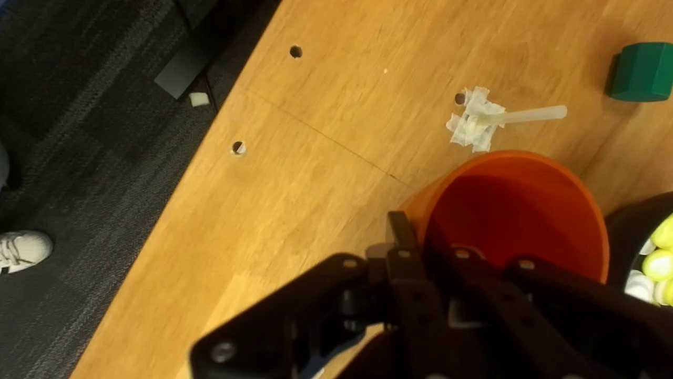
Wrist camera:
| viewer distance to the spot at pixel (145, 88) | 94.5 cm |
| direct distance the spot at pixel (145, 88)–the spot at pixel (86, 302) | 57.6 cm |
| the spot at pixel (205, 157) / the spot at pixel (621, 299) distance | 25.0 cm |
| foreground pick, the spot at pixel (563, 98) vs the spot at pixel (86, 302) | the spot at pixel (563, 98) |
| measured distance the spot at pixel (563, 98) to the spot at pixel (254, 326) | 32.9 cm |
